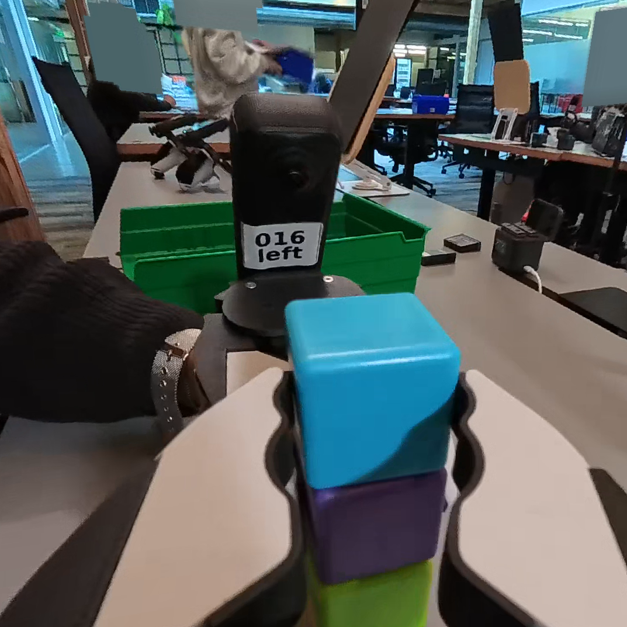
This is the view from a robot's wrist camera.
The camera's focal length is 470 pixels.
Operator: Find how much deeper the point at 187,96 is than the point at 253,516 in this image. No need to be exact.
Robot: roughly 4.7 meters
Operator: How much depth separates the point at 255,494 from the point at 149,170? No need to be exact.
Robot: roughly 1.6 meters
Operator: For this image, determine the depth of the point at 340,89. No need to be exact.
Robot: roughly 1.4 meters
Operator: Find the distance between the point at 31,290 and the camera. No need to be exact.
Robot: roughly 0.3 meters
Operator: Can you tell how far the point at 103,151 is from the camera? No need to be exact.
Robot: roughly 2.3 meters
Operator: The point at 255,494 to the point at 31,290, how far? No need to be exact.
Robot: roughly 0.3 meters
